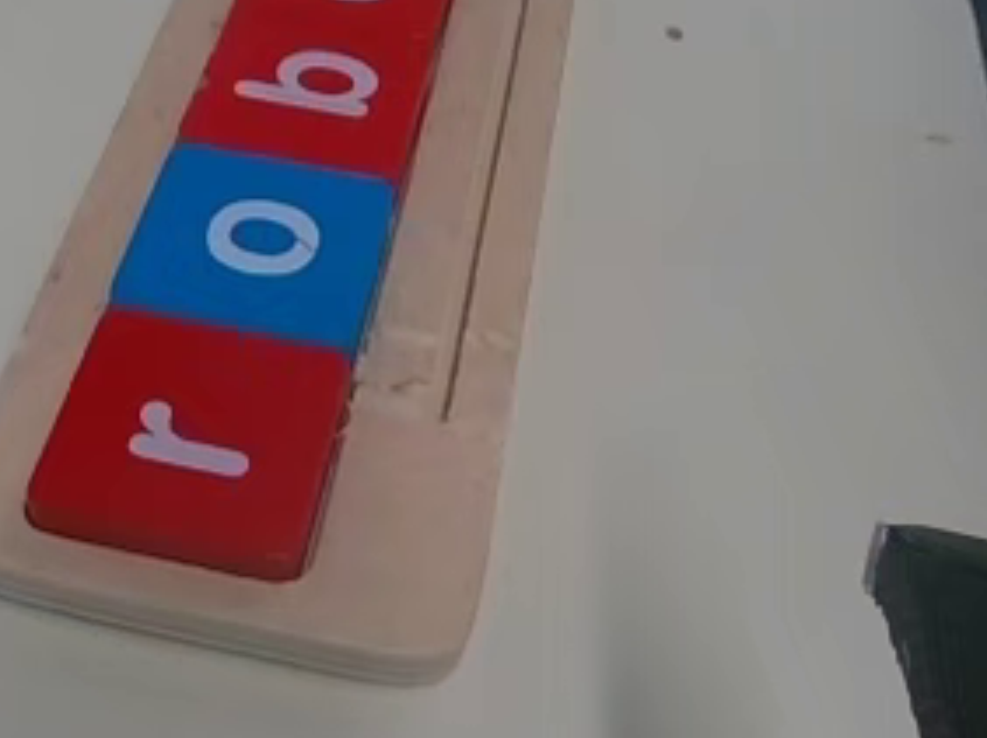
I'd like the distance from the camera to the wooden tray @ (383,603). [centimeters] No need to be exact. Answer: 16
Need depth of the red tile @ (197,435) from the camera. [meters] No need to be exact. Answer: 0.17
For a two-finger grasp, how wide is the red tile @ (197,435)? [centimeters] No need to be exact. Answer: 3
